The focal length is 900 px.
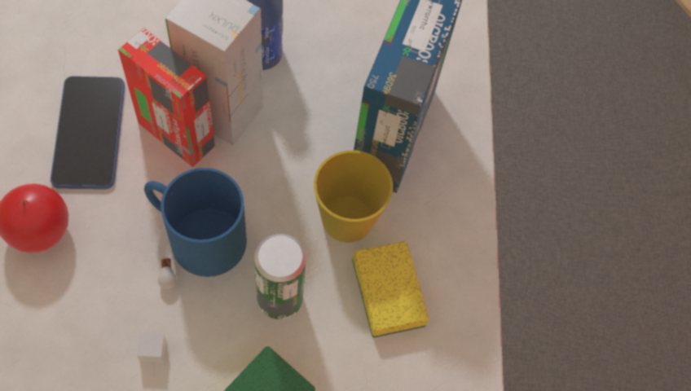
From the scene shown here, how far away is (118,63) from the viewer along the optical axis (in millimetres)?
1162

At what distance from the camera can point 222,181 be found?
1003mm

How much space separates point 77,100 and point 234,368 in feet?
1.30

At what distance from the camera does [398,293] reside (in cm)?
102.7

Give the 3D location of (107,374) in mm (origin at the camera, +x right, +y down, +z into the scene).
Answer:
(-263, 197, 989)

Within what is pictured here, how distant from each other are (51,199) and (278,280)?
289 millimetres

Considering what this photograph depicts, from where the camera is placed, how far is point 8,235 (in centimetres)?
99.2

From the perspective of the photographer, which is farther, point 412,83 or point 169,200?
point 169,200

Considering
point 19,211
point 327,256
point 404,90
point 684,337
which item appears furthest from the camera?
point 684,337

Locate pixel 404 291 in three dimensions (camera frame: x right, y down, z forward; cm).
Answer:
(6.8, 11.0, 102.9)

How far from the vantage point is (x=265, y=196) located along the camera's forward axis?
1.09m

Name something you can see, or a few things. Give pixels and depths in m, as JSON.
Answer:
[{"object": "box", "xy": [222, 58], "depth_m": 0.951}, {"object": "mug", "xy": [202, 217], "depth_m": 1.073}, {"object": "phone", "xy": [88, 133], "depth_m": 1.107}]

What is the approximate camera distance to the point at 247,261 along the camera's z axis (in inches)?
41.64

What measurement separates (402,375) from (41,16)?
66.5 cm

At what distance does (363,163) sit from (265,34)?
0.21m

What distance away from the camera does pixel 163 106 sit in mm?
1014

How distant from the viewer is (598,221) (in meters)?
1.79

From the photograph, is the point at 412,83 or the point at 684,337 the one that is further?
the point at 684,337
